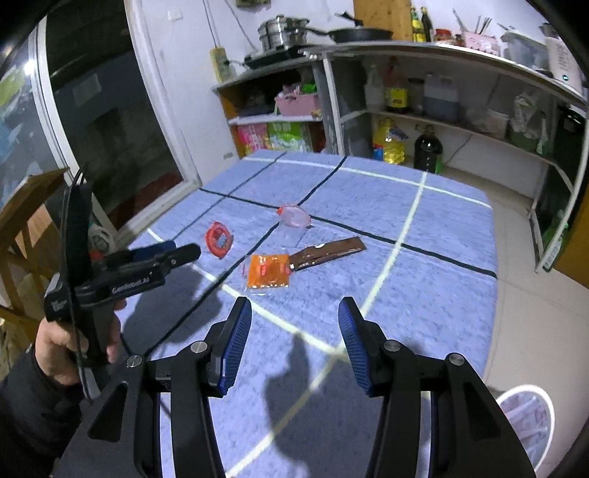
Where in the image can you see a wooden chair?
(26, 221)

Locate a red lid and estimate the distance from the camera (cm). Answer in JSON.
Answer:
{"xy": [220, 239], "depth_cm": 30.1}

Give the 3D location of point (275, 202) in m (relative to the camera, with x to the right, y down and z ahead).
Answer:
(-0.030, -0.077, 0.378)

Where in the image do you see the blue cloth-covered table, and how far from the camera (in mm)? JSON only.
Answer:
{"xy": [434, 279], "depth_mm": 212}

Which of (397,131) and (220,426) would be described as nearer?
(220,426)

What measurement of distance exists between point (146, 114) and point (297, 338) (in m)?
3.288

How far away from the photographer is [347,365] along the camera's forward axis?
17.4 cm

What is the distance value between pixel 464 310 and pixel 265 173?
0.434 metres

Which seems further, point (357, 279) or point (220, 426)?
point (357, 279)

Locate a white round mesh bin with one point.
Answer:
(526, 408)

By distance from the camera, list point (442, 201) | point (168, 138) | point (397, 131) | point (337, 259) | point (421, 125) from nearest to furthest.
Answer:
point (337, 259) → point (442, 201) → point (421, 125) → point (397, 131) → point (168, 138)

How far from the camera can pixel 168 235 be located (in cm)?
37.9

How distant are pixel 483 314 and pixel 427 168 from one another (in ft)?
3.320

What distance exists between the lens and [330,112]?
2.594 ft

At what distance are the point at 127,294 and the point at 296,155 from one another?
468mm

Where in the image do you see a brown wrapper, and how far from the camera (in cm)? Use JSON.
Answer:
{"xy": [326, 254], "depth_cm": 26.4}

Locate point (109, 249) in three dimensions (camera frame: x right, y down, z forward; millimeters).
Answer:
(-1020, 11, 949)

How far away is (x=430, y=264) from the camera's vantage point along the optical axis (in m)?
0.227

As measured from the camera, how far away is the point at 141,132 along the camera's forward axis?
2.198 metres

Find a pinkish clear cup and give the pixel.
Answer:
[293,217]

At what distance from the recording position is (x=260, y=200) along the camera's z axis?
0.392 meters

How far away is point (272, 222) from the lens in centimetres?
34.0

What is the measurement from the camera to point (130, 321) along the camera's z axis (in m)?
0.249
